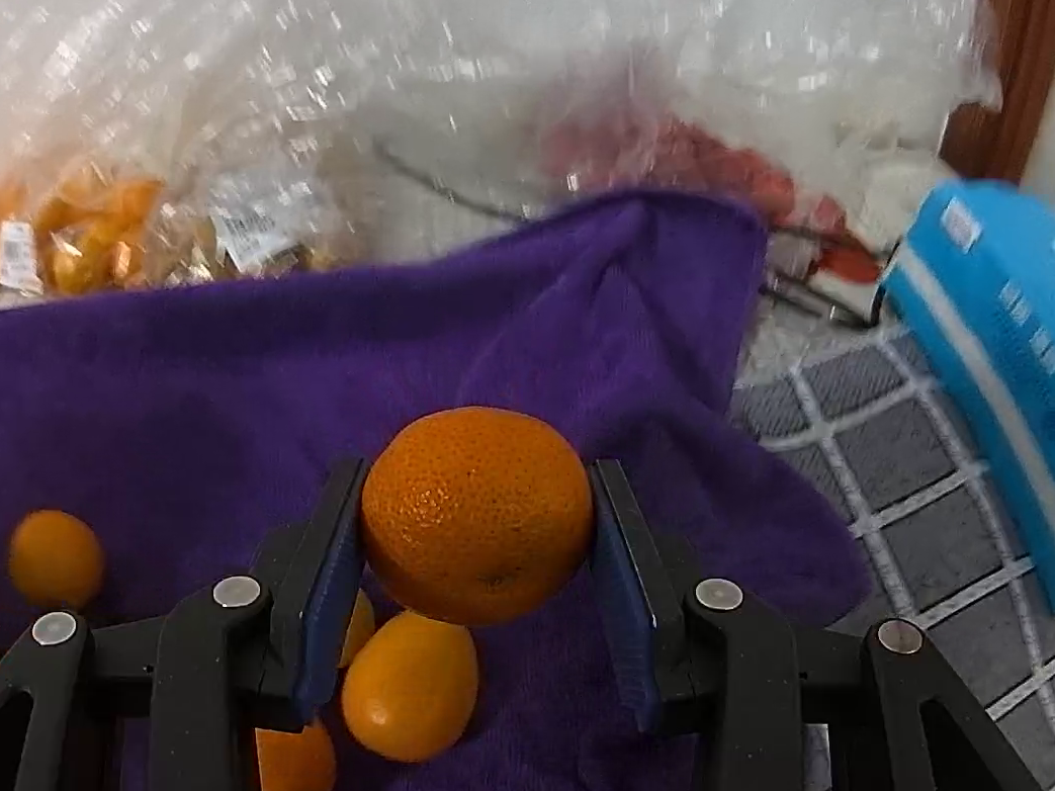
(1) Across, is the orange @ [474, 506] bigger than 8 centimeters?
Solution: No.
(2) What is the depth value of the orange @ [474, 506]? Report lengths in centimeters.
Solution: Approx. 9.3 centimeters.
